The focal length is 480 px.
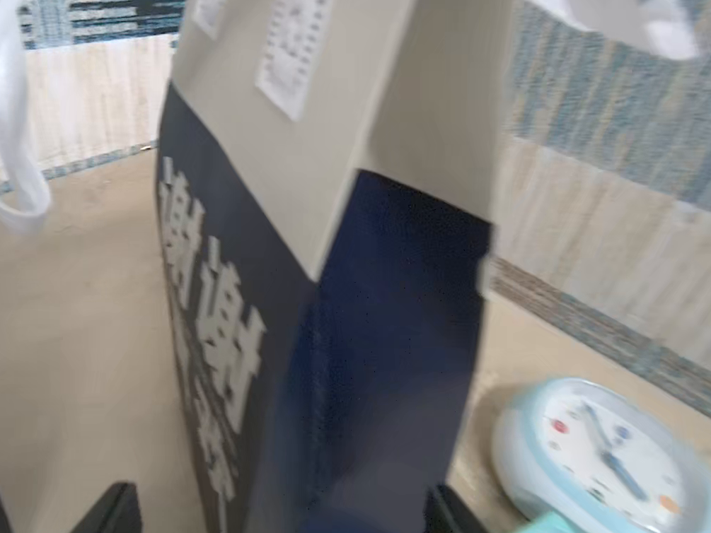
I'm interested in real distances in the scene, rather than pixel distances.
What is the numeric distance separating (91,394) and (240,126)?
0.708 feet

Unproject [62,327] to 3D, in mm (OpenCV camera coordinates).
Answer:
(-196, 39, 295)

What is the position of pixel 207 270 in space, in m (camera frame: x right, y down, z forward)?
(-0.049, 0.001, 0.150)

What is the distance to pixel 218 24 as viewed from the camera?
137mm

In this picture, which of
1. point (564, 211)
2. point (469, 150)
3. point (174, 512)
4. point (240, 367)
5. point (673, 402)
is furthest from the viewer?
point (564, 211)

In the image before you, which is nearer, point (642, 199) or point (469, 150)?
point (469, 150)

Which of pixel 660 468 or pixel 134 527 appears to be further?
pixel 660 468

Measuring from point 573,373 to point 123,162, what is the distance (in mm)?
448

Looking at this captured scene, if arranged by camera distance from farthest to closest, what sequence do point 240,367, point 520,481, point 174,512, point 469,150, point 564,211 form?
point 564,211
point 520,481
point 240,367
point 469,150
point 174,512

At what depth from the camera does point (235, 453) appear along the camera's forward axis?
5.75 inches

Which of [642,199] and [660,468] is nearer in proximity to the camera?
[660,468]

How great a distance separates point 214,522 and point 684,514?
9.09 inches

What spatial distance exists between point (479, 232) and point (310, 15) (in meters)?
0.059

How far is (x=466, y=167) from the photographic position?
4.24 inches

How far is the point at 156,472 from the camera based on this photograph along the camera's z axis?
9.54 inches

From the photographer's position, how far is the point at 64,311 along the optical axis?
0.306 m

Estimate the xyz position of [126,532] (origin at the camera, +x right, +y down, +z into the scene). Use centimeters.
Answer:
(-4.0, 4.3, 7.9)

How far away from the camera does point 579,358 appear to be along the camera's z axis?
39.4 centimetres

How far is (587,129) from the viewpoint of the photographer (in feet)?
1.369

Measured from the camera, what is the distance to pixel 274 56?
0.111 m

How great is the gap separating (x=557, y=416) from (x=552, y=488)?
4.6 cm

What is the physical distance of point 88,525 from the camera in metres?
0.072

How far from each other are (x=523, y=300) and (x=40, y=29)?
51.6cm
